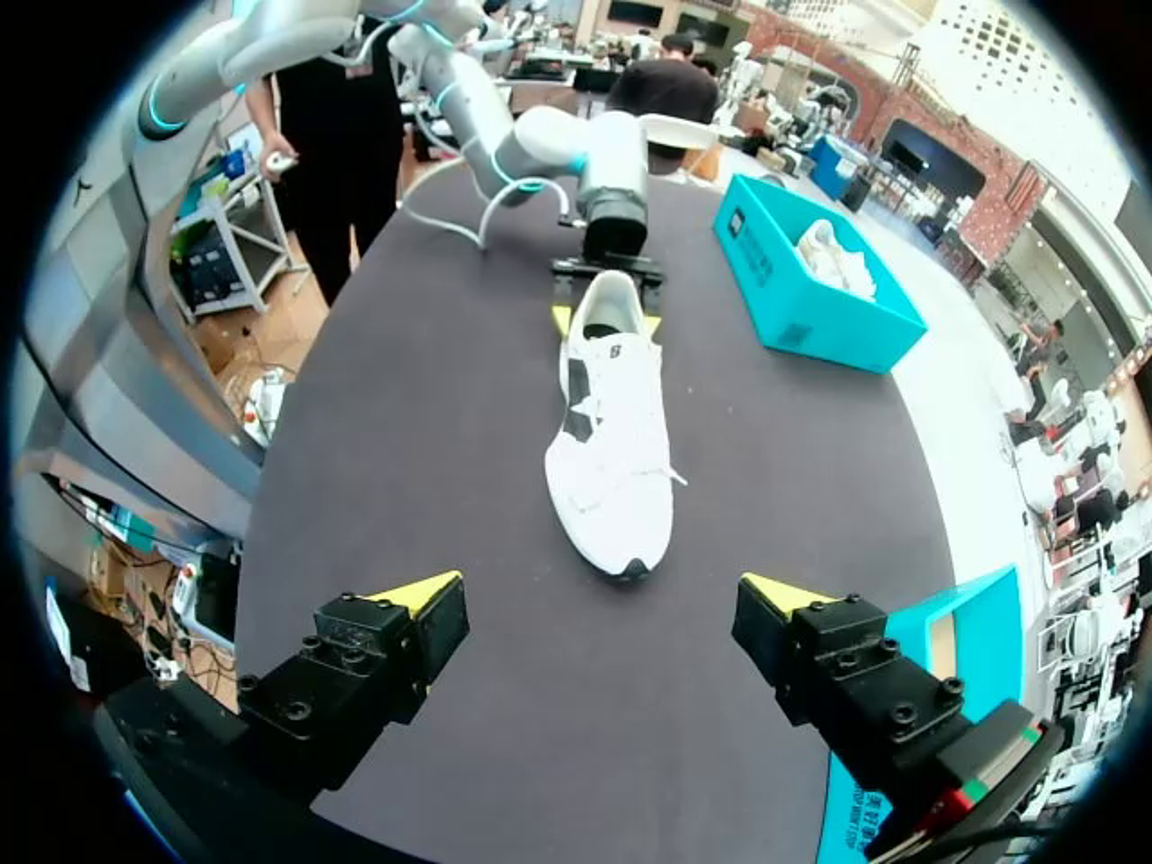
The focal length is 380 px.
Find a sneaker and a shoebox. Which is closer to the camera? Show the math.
Sneaker: at (609, 472), depth ≈ 30.6 cm
Shoebox: at (801, 315), depth ≈ 45.9 cm
Compare the depths: 30.6 < 45.9
Answer: sneaker
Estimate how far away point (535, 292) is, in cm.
49.2
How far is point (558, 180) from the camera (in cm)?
68.9
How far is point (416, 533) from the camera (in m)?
0.317
